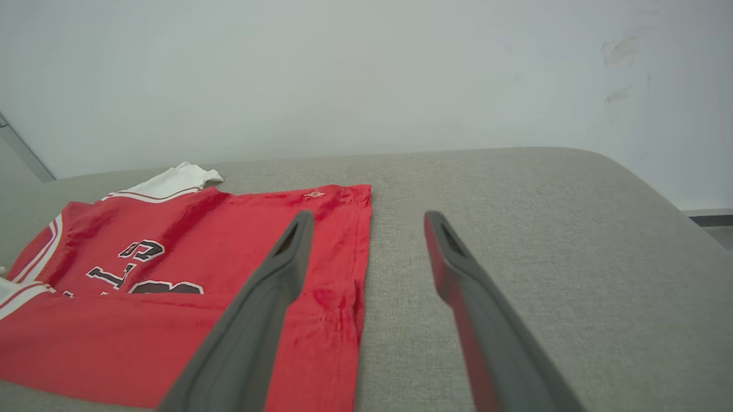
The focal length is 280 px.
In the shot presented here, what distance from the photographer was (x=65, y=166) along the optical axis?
29.25 inches

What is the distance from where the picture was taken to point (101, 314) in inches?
9.55

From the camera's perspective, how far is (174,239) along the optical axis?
31.1 cm

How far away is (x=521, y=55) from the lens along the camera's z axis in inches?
19.75

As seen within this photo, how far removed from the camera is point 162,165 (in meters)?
0.706

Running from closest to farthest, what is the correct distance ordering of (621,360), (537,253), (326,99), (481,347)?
(481,347)
(621,360)
(537,253)
(326,99)

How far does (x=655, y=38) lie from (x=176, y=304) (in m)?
0.812

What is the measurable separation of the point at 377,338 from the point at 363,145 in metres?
0.478

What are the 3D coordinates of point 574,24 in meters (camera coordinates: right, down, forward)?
(0.359, -0.308, 0.467)

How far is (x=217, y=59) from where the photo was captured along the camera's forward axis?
1.781ft

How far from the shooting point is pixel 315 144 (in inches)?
25.09

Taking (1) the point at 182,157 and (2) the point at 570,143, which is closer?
(2) the point at 570,143

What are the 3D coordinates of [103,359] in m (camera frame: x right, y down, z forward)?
(-0.210, 0.126, 0.214)

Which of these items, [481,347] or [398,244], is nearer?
[481,347]

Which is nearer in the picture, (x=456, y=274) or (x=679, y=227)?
(x=456, y=274)

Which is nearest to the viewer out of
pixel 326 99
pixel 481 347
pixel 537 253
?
pixel 481 347

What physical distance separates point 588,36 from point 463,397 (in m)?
0.609

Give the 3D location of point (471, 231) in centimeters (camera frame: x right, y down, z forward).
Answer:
(10.9, 2.9, 28.8)

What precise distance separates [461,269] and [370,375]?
153 mm

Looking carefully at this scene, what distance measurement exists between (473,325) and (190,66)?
0.686 meters

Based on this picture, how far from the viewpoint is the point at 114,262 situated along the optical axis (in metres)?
0.298

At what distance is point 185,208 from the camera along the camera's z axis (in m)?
0.333

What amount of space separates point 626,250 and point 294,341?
311mm
